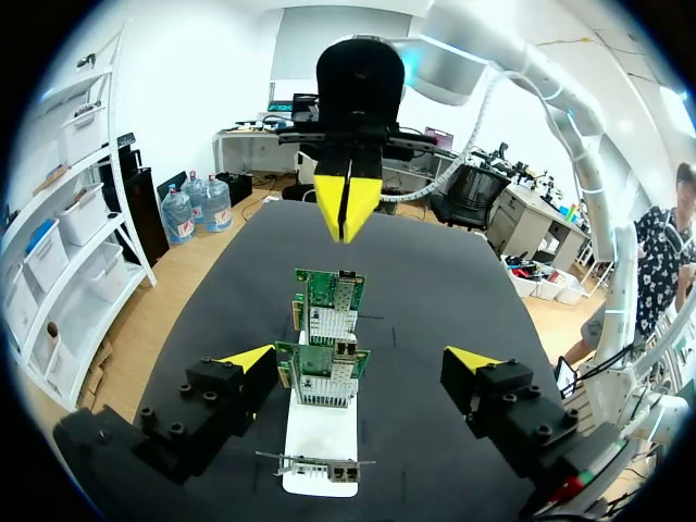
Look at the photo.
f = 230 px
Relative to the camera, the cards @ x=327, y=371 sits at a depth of 16.6cm.
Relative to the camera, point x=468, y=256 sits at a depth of 55.1cm.
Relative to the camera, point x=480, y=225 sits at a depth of 169.5cm.
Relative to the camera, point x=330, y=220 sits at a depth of 13.9cm.
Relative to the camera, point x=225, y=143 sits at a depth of 221.9cm.
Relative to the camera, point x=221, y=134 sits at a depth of 196.1cm.
